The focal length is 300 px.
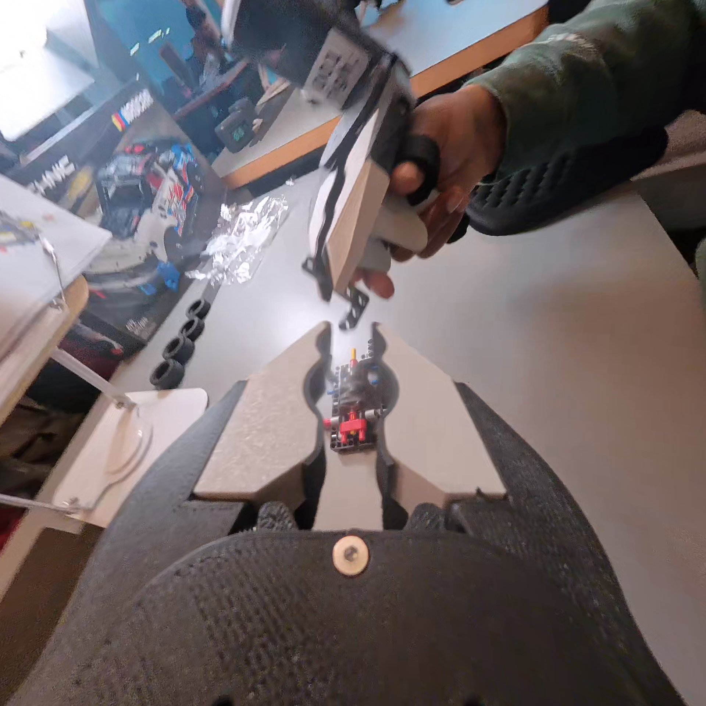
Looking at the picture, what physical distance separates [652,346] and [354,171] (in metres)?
0.23

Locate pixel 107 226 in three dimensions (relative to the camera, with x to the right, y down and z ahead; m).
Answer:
(-0.396, -0.204, 0.478)

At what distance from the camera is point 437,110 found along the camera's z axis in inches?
7.43

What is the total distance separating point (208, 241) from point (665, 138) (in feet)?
2.27

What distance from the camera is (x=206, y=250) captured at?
600 mm

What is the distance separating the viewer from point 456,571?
0.05 meters

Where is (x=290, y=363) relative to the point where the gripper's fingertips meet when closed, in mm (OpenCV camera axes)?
(-22, 18, -49)

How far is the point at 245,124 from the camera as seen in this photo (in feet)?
2.43

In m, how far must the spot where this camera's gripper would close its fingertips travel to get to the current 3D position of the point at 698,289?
0.25

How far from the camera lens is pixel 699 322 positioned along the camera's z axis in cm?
20.0

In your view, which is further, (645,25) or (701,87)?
(701,87)

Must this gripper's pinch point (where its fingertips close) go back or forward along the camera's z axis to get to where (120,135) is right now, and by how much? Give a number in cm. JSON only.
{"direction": "forward", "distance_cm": 33.3}

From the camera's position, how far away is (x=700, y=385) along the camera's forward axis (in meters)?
0.18

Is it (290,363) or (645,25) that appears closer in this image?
(290,363)

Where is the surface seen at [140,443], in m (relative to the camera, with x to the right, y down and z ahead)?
(-0.270, 0.115, 0.376)

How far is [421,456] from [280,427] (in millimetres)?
37

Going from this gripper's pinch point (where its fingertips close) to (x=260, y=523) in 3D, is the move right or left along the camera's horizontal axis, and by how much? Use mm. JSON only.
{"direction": "left", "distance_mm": 18}

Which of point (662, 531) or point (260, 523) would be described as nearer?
point (260, 523)

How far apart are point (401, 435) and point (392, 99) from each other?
16.4 cm

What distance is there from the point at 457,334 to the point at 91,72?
732 millimetres

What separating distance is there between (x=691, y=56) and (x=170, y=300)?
2.313ft

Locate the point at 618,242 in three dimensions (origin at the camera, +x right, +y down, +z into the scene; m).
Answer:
(0.228, -0.095, 0.255)

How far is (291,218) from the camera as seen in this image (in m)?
0.56

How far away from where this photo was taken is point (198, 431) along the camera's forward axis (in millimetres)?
78

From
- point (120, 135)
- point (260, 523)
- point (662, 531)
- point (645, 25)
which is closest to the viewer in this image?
point (260, 523)

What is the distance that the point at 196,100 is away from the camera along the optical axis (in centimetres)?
265.3

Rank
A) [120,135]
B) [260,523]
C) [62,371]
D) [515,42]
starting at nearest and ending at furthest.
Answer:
[260,523]
[515,42]
[120,135]
[62,371]
